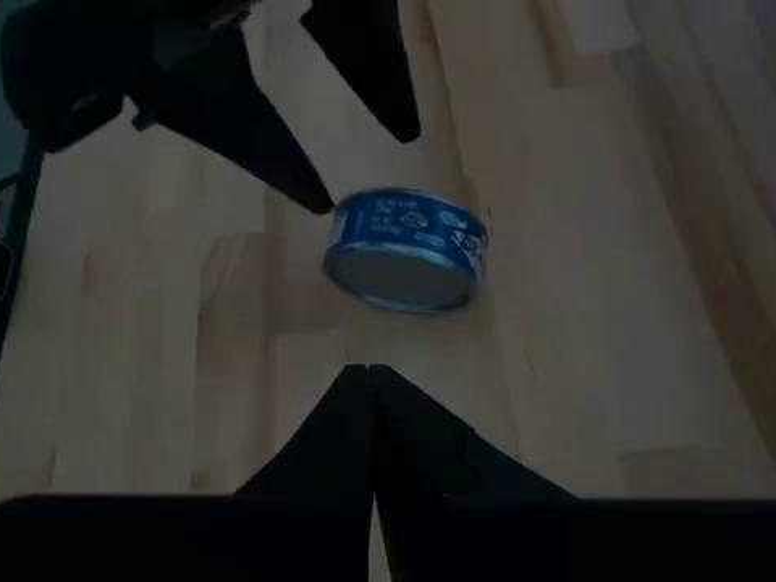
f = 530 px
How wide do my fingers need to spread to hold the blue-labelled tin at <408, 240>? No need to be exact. About 8 cm across.
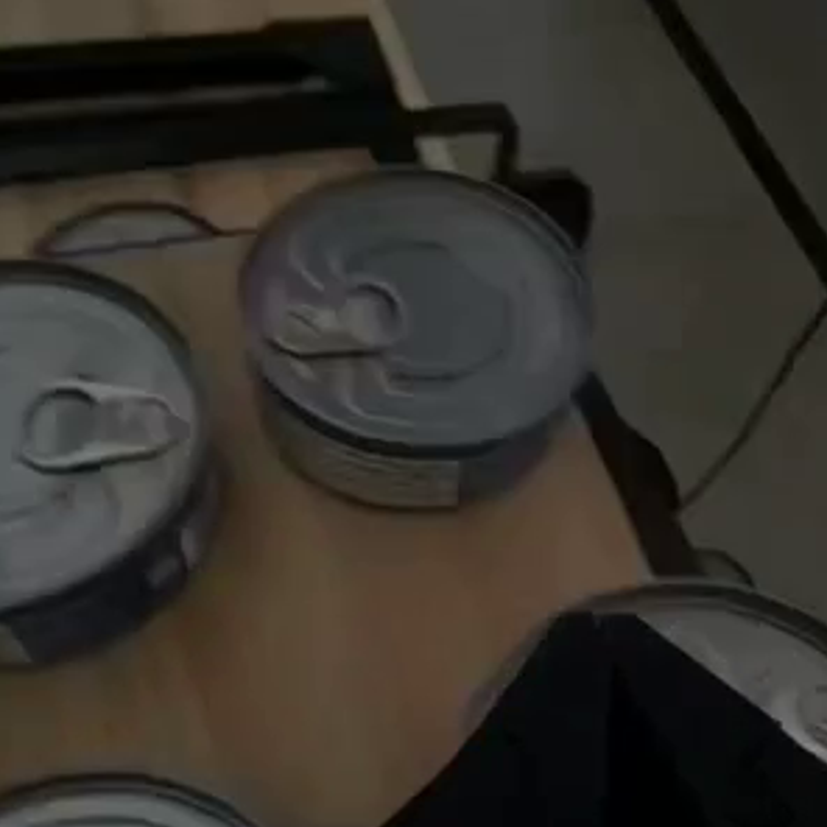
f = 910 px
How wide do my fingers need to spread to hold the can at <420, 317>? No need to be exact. About 8 cm across.
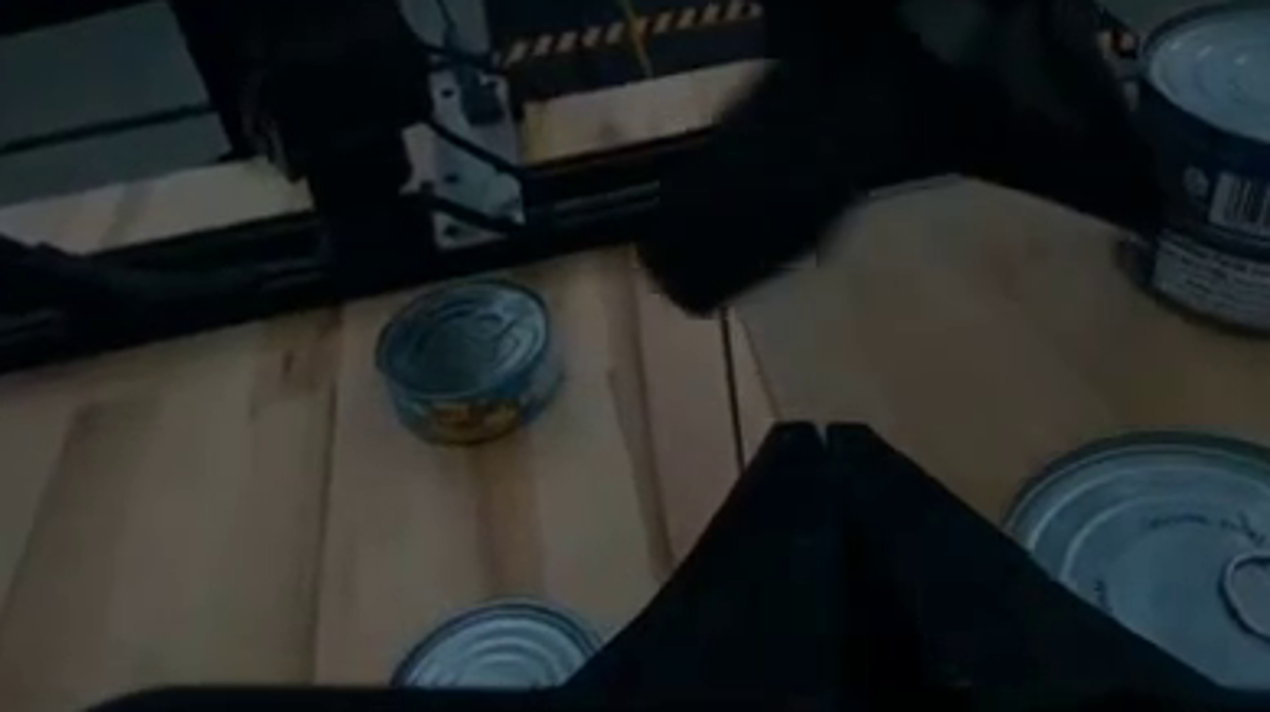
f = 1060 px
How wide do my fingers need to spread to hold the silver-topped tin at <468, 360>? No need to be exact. About 8 cm across.
